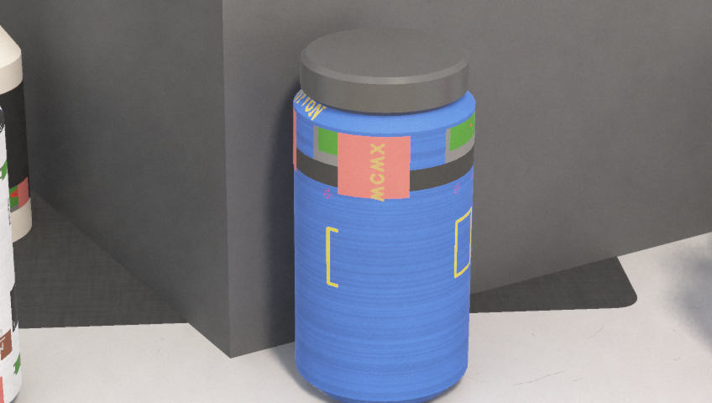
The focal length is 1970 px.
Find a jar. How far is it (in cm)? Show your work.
Pixel: (383, 214)
Edge pixels: (294, 215), (472, 215)
Apparent size = 472 - 294 = 178 px
Physical size ≈ 6.9 cm
Distance from the camera = focal length * physical size / apparent size = 1970 * 6.9 / 178 = 76.4 cm
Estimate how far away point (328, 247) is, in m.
0.75
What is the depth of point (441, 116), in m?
0.73
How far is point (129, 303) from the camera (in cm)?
85.6
